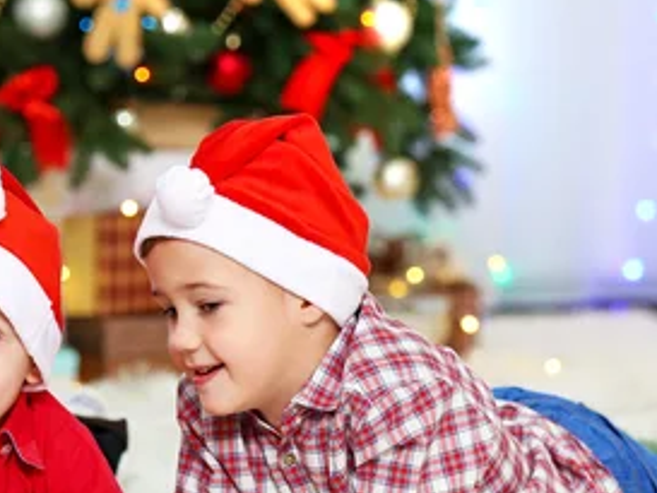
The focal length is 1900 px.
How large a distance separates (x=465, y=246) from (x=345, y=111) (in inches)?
64.9

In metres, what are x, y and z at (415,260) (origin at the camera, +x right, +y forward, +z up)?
(0.19, 4.18, -0.03)

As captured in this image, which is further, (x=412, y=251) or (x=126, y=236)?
(x=412, y=251)

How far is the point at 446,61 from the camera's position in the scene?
3928 millimetres

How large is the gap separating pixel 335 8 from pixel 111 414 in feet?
4.47

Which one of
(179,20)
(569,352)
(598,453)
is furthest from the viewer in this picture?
(569,352)

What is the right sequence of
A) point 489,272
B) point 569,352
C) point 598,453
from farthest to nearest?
point 489,272, point 569,352, point 598,453

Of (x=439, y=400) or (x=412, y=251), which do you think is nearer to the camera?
(x=439, y=400)

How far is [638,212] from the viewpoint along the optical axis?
5.40 m

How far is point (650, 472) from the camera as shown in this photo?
76.9 inches

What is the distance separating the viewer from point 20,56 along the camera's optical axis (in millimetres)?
3447

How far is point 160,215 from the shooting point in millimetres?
1593

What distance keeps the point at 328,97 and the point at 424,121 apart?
326mm

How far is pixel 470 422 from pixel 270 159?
28 cm

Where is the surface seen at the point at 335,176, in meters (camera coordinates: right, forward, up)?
(0.01, 1.66, 0.06)

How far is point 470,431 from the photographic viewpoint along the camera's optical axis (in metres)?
1.61

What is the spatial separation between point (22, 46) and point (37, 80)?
0.09 metres

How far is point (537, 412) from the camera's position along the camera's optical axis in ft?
6.45

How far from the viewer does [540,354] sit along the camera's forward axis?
13.5 ft

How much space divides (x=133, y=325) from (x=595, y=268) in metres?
2.16

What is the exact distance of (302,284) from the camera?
5.22ft

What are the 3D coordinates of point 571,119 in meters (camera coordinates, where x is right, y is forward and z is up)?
(0.67, 5.31, 0.35)
